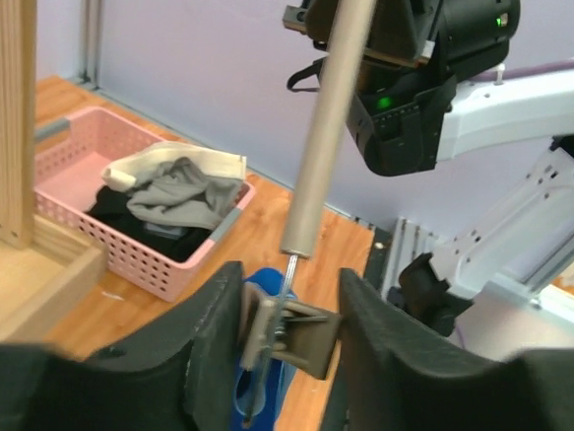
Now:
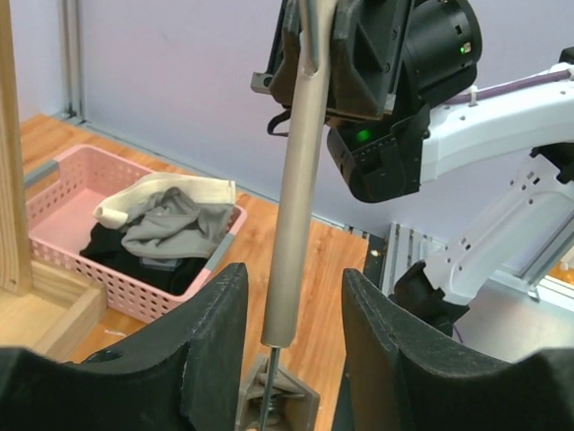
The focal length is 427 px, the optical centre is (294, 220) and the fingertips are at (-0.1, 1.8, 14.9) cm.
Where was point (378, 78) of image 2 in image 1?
[420, 19]
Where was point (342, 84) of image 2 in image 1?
[387, 8]
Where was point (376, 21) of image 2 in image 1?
out of view
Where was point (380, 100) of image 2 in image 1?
[419, 42]
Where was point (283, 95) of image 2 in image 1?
[317, 29]
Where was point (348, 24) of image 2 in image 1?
out of view
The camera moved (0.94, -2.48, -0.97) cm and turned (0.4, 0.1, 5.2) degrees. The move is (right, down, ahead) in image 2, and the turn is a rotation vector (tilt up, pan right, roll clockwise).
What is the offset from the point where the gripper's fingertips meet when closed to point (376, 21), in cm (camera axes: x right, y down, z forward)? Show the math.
Same point in image 1: out of view, so can't triangulate
Depth by eye ~ 21.2 cm
Right of the camera = (x - centre x) * depth / focal length = (376 - 294) * 21.2 / 427 = 4.1 cm
Down from the camera = (y - centre y) * depth / focal length = (21 - 220) * 21.2 / 427 = -9.9 cm
From the fingertips = (right, down, depth) - fingertips = (4.1, -9.9, 21.2) - (-0.1, 1.8, 14.9) = (4.2, -11.7, 6.3) cm
Would closing now pinch that exact spot? no
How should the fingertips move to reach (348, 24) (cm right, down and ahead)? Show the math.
Same point in image 1: out of view, so can't triangulate
Depth by eye ~ 15.7 cm
Right of the camera = (x - centre x) * depth / focal length = (348 - 294) * 15.7 / 427 = 2.0 cm
Down from the camera = (y - centre y) * depth / focal length = (24 - 220) * 15.7 / 427 = -7.2 cm
From the fingertips = (right, down, depth) - fingertips = (2.0, -7.2, 15.7) - (-0.1, 1.8, 14.9) = (2.1, -9.0, 0.8) cm
Would closing now pinch that exact spot? no
